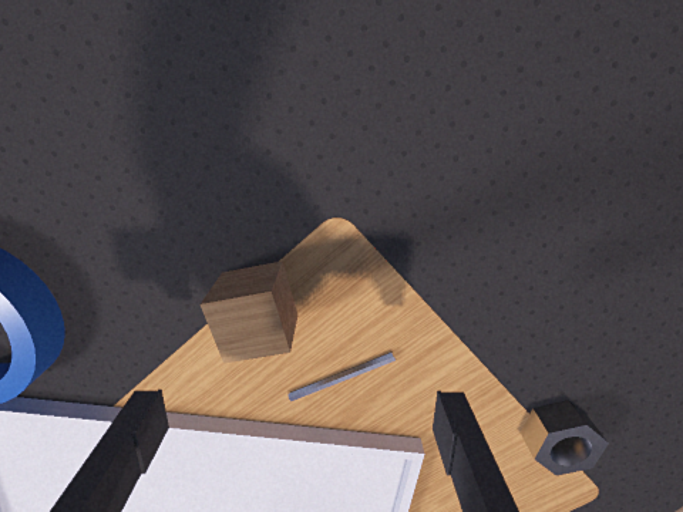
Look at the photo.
How far away from the viewer does the cube at <251, 313> sit?
18.1 cm
Is the nut at <558, 427> nearer the camera than the spot at pixel <41, 221>, or is it the reverse?
the spot at pixel <41, 221>
Report the depth value at the spot at pixel <263, 421>.
25.5 cm
How distant is the cube at <251, 313> from the nut at <558, 427>?
19.7 cm
How far is the spot at pixel <599, 386> from me, looking through this camera?
24.2 cm
Between the spot at pixel <239, 468> and the spot at pixel <327, 334>, which is further from where the shot was taken?
the spot at pixel <239, 468>
